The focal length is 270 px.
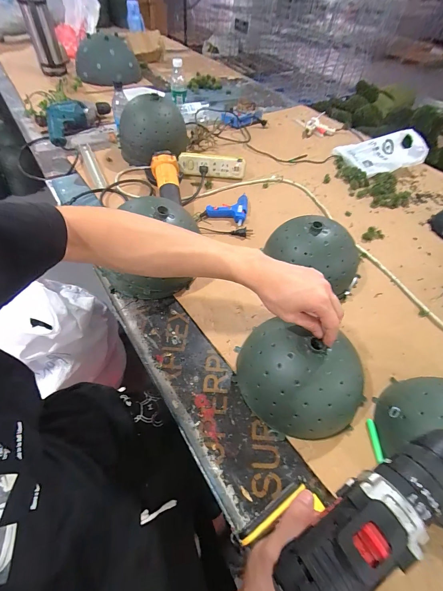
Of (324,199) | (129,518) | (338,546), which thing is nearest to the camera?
(338,546)

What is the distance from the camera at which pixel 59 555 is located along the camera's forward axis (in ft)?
1.05

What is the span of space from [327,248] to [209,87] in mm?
1348

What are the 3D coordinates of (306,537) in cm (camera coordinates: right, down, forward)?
(6.5, 18.7, 21.0)

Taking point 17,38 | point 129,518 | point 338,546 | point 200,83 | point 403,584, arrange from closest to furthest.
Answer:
1. point 338,546
2. point 403,584
3. point 129,518
4. point 200,83
5. point 17,38

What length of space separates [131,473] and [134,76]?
1.67 metres

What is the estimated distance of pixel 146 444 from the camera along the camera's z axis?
0.49 metres

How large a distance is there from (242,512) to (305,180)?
0.89 metres

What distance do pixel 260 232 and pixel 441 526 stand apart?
25.12 inches

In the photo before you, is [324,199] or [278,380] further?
[324,199]

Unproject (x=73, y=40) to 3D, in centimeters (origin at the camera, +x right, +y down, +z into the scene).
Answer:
(-93.7, -161.2, 172.0)

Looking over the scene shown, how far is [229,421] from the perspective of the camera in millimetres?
429

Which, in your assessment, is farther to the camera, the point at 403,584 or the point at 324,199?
the point at 324,199

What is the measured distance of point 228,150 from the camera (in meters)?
0.98

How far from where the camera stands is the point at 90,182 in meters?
0.83

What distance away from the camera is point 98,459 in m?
0.41

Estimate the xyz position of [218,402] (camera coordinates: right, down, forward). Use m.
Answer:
(-0.004, 0.175, 0.446)

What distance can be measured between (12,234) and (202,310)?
1.117ft

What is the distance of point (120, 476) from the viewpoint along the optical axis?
16.41 inches

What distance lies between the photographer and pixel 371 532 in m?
0.19

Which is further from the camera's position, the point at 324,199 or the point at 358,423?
the point at 324,199

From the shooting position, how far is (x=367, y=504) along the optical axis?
20.6cm

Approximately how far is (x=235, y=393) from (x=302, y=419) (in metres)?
0.12
